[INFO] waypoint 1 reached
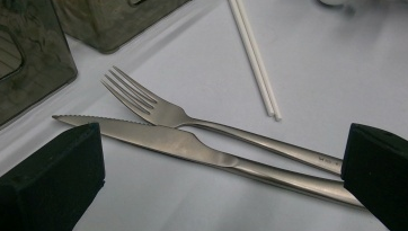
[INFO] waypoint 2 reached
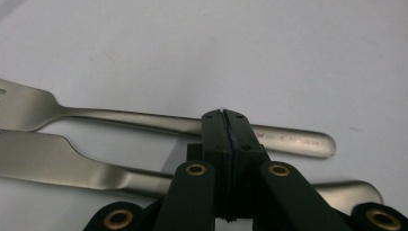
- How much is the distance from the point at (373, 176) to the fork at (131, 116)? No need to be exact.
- About 11 cm.
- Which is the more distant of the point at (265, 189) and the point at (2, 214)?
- The point at (2, 214).
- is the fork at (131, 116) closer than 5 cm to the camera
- No.
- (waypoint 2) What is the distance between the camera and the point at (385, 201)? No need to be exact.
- About 11 cm.
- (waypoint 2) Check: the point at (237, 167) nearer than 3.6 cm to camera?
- No.
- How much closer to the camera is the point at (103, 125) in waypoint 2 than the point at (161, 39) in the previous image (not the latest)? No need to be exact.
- 13 cm.
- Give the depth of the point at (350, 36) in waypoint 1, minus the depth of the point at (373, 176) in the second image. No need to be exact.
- 16 cm.
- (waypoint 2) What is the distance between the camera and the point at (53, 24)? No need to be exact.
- About 14 cm.
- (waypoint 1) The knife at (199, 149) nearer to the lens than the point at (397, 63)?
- Yes.
